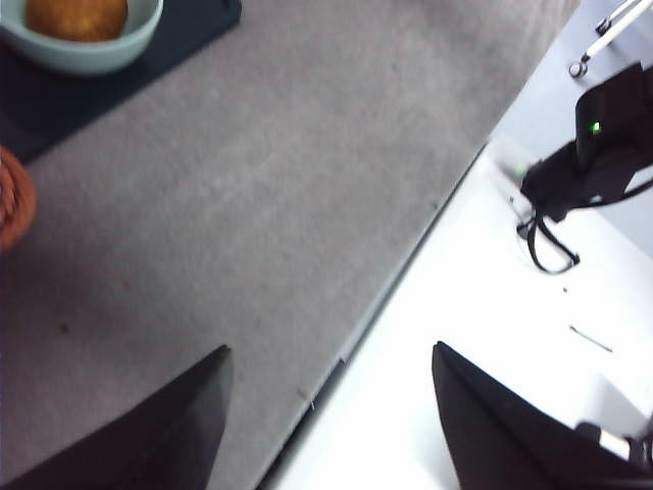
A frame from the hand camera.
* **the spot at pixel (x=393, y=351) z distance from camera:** 37.1 centimetres
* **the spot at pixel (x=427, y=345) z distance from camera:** 38.6 centimetres
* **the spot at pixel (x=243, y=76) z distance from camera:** 41.3 centimetres
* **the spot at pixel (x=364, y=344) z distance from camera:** 36.4 centimetres
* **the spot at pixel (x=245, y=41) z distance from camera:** 42.9 centimetres
